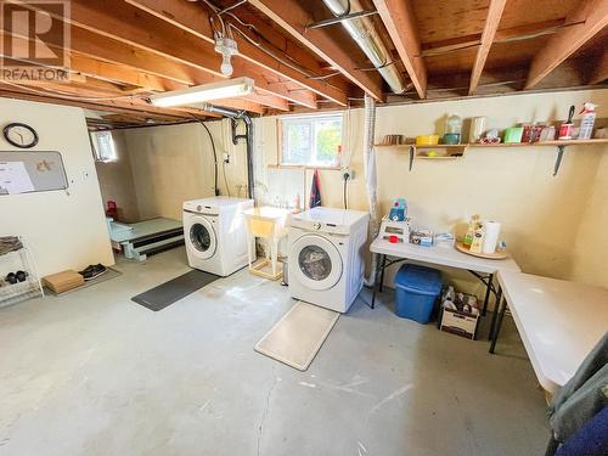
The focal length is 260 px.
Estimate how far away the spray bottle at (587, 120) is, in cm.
195.8
